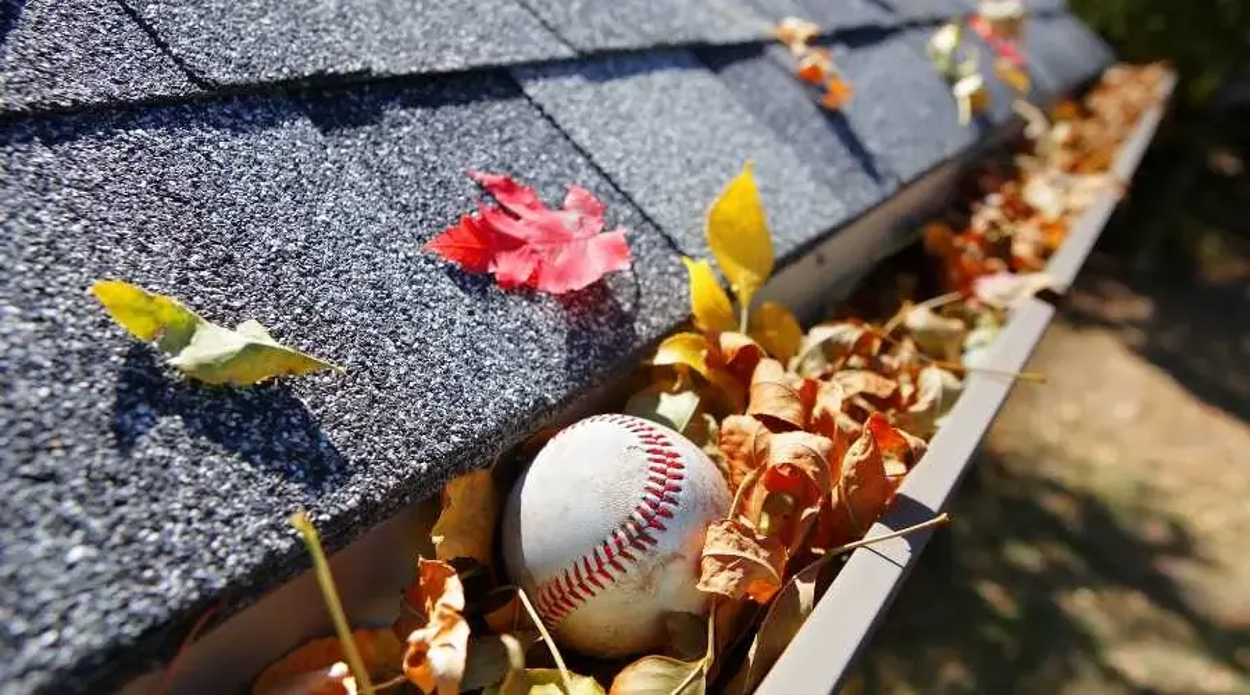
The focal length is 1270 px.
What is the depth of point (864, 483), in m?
0.437
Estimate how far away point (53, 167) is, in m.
0.361
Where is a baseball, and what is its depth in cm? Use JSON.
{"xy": [611, 531], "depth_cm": 39.0}
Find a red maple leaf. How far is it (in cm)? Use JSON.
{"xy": [534, 239], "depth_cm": 45.2}
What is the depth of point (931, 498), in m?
0.449
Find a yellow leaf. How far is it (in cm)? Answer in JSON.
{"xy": [203, 339], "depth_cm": 34.3}
